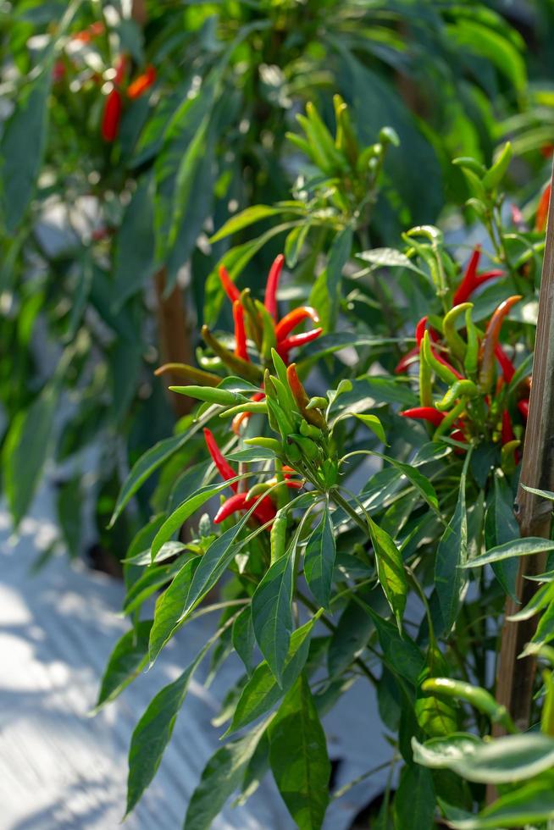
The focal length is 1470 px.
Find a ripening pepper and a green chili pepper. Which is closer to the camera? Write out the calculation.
Ripening pepper: at (493, 342), depth ≈ 75.7 cm
Green chili pepper: at (471, 698), depth ≈ 59.5 cm
Depths: 59.5 < 75.7
Answer: green chili pepper
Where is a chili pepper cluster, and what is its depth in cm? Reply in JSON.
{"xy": [468, 373], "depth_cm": 75.5}
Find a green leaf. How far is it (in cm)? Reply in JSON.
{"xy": [156, 733], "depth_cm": 77.6}
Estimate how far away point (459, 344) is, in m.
0.759
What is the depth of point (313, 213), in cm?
88.1
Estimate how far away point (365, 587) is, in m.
0.819
